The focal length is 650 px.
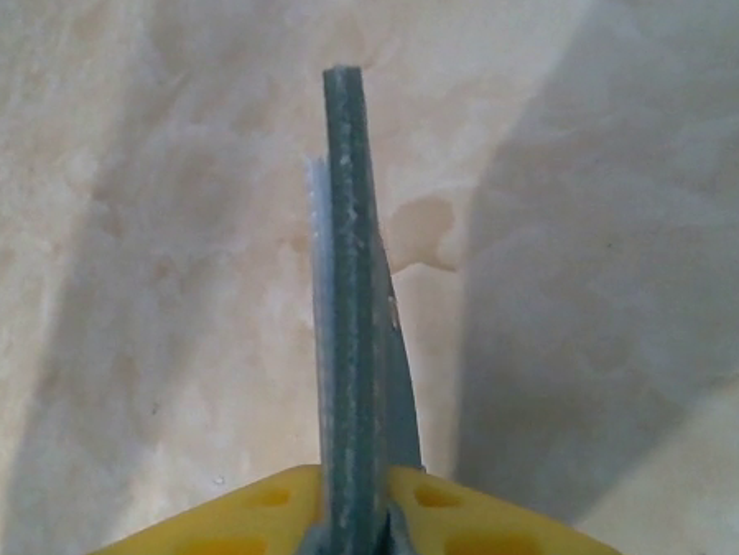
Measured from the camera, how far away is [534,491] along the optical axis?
0.605ft

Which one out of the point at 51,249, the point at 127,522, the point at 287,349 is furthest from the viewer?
the point at 51,249

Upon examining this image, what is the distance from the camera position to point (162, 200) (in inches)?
13.07

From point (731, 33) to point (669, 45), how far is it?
1.5 cm

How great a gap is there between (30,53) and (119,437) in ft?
1.122

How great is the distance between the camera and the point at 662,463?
166 mm

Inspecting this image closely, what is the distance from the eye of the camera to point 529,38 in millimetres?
211

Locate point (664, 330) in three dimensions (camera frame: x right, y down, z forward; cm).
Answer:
(7.6, 1.4, 17.1)

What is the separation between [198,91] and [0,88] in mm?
298

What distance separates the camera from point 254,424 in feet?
0.848

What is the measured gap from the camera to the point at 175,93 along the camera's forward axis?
34.3 cm

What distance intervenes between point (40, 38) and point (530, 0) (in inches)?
16.64

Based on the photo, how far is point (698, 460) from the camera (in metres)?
0.161

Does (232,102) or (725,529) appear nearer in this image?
(725,529)

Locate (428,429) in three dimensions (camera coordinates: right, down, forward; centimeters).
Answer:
(1.9, 4.8, 20.9)

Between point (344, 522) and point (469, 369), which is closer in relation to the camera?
point (344, 522)

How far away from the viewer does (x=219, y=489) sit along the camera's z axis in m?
0.264

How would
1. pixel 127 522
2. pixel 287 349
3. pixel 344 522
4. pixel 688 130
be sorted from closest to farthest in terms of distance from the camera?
1. pixel 344 522
2. pixel 688 130
3. pixel 287 349
4. pixel 127 522

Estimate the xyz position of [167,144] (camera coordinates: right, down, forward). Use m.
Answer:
(-0.108, -0.071, 0.338)

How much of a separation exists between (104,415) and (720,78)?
304mm

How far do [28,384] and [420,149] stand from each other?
29.7cm

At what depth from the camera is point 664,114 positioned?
181 millimetres

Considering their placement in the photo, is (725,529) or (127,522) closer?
(725,529)
